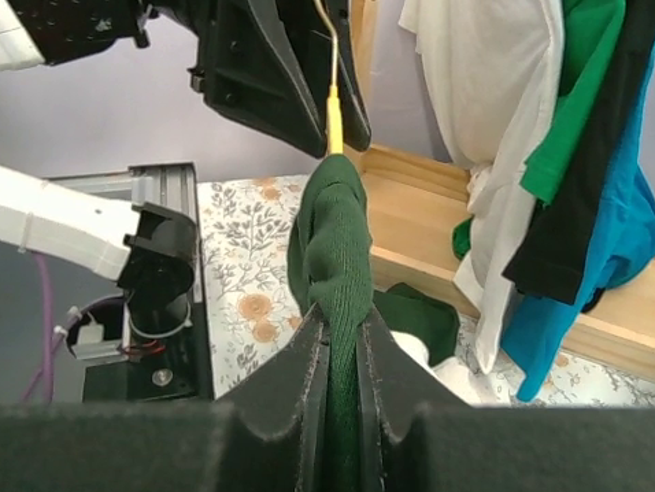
**Question:** Which is the closer of the two, the spot at (52,399) or the spot at (415,192)?
**Answer:** the spot at (52,399)

**Question:** Guess how far the spot at (76,150) is from the lens. Give it in inches.
**Answer:** 31.1 in

**Question:** What depth does the camera see the spot at (219,478) at, in inches?
**Answer:** 1.4 in

**Question:** Which is more close to camera, the spot at (515,329) or the spot at (578,121)?
**Answer:** the spot at (578,121)

